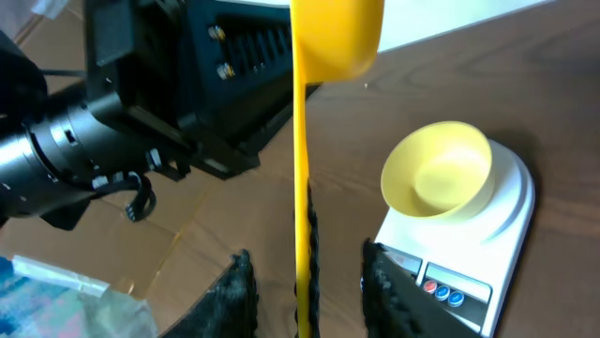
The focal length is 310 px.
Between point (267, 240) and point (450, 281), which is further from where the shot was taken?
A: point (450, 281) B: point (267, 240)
B: point (267, 240)
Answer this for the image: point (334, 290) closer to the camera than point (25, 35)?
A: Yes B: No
A: Yes
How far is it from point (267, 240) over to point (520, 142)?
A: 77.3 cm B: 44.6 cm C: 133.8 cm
B: 44.6 cm
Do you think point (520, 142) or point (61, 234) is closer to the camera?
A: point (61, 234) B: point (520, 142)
B: point (520, 142)
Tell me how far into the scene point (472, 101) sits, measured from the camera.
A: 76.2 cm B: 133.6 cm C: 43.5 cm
C: 43.5 cm
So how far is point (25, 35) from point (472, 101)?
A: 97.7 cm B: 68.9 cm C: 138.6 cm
A: 97.7 cm
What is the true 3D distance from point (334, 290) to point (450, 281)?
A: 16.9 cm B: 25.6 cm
A: 16.9 cm
